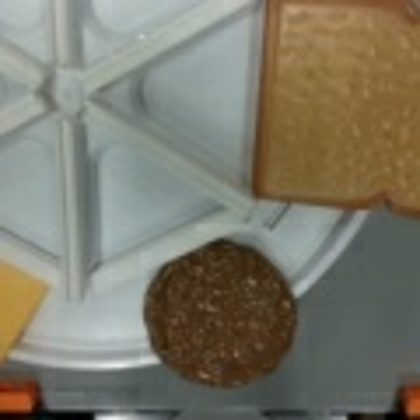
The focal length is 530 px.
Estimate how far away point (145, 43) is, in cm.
19.8
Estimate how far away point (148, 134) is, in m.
0.218
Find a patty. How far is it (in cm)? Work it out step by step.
Position in the image: (222, 313)
Endpoints: (154, 349), (286, 283)
Apparent size = sqrt((286 - 154)^2 + (349 - 283)^2) = 148 px
Physical size: about 7.2 cm
Depth = focal length * physical size / apparent size = 530 * 7.2 / 148 = 25.8 cm
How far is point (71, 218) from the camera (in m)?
0.223
